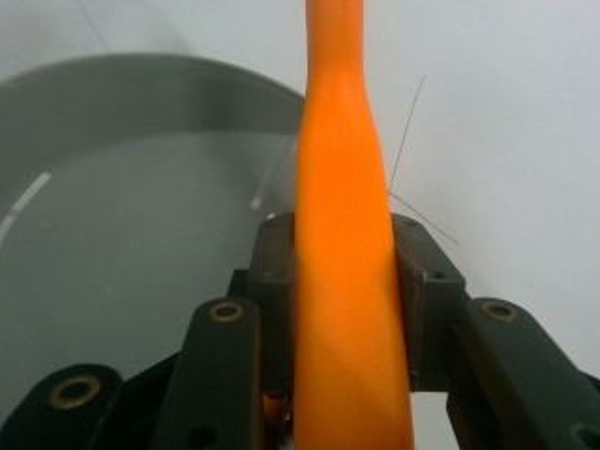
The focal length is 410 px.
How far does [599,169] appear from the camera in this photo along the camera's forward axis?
0.188m

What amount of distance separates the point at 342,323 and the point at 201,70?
142 millimetres

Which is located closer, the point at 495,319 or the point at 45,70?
the point at 495,319

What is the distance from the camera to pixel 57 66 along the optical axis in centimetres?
16.0

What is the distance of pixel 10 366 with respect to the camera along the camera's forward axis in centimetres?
14.3

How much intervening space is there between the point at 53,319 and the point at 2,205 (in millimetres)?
60

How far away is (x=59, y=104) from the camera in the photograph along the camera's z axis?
16.8 centimetres

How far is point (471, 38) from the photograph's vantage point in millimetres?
227

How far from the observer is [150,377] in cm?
6.6

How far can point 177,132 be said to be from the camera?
0.192m

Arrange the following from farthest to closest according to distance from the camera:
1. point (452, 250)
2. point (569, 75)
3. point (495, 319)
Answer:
point (569, 75) > point (452, 250) > point (495, 319)

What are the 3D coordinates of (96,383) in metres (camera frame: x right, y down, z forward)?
(-0.029, 0.023, 0.058)

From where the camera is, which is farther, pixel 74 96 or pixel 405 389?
pixel 74 96

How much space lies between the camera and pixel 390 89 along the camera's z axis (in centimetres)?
20.8

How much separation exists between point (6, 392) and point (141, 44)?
175 mm

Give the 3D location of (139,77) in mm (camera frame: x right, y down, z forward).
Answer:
(-69, -63, 174)

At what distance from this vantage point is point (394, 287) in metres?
0.085

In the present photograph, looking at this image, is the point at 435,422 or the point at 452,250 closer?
the point at 435,422

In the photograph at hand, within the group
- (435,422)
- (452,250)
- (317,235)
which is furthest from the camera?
(452,250)

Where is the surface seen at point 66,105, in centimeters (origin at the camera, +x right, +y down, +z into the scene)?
(-9.8, -5.0, 17.0)

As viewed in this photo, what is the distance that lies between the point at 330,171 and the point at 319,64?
0.037 meters

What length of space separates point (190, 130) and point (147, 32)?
75 mm

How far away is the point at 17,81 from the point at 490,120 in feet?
0.680
